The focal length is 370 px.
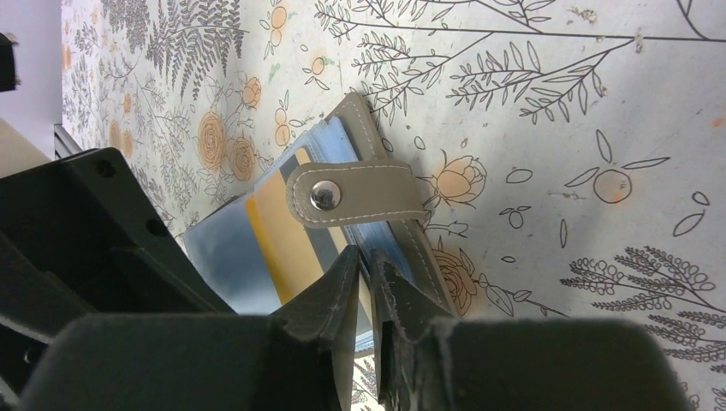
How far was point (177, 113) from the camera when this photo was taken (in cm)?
28.0

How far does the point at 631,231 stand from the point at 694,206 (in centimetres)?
1.5

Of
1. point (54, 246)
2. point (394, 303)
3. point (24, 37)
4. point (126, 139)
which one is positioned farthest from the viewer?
point (24, 37)

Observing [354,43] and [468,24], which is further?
[354,43]

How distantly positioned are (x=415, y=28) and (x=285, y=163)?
82 millimetres

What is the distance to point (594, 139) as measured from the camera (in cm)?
10.3

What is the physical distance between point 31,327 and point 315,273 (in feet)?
0.329

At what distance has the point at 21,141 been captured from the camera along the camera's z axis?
161 millimetres

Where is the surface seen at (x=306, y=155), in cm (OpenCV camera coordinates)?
(-2.7, -2.4, 16.5)

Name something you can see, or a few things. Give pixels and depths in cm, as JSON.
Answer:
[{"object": "open card holder", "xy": [224, 255], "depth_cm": 21.7}]

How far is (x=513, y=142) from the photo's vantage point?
0.388ft

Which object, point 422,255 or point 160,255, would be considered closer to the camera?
point 422,255

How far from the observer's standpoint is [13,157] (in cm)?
15.4

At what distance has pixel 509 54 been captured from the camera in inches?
4.60

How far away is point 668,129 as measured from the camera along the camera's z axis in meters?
0.093

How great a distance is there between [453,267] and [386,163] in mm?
45

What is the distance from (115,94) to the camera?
1.238 ft

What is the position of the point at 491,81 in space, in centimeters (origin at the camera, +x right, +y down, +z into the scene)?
(4.1, -4.2, 12.1)
